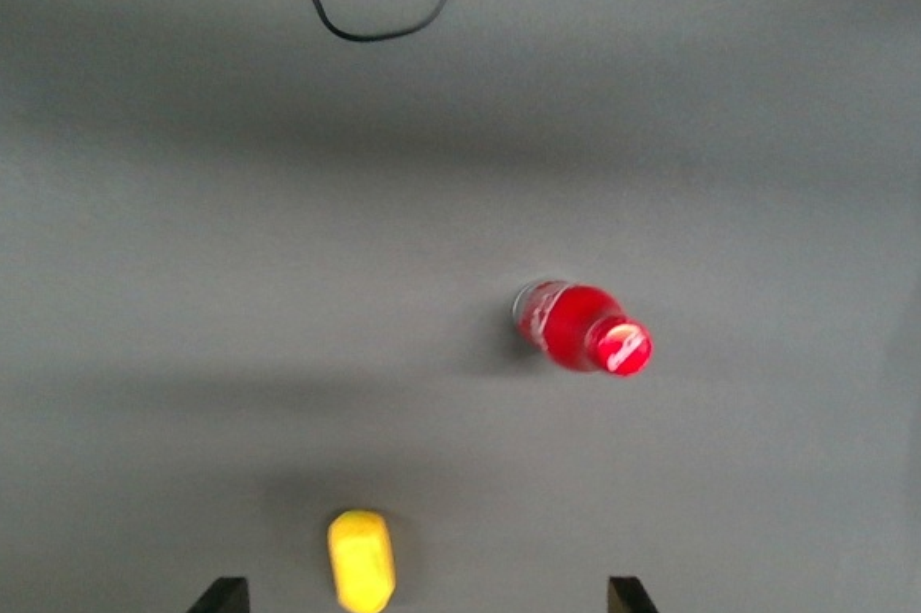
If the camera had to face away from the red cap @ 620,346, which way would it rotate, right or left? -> left
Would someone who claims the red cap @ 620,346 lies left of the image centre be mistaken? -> yes
